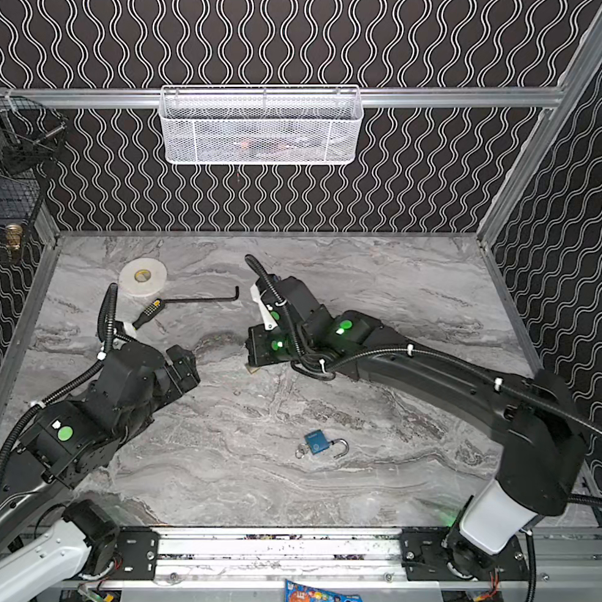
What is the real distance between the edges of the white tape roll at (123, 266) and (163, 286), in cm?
11.7
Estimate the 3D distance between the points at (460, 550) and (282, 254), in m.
0.728
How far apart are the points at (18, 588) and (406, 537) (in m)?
0.590
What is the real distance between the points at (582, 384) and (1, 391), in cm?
119.8
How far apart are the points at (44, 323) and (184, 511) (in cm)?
53.1
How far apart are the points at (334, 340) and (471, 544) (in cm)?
36.1
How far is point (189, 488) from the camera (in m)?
0.829
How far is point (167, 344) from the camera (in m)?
1.015
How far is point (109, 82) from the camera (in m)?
0.954
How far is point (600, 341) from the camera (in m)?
0.854
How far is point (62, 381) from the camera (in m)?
0.957
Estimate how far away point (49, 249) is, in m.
1.246
